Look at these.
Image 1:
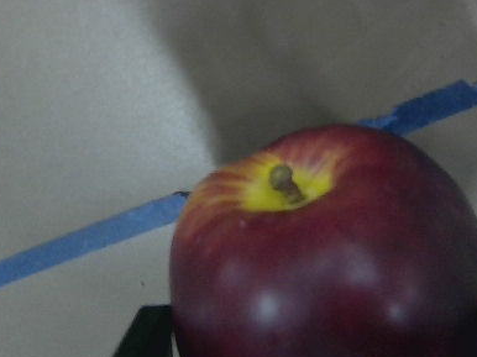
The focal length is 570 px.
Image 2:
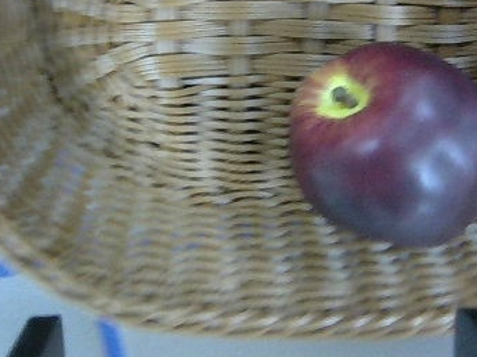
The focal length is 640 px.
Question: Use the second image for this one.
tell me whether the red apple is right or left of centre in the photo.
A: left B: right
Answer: B

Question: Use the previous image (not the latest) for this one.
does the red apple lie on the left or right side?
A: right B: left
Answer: A

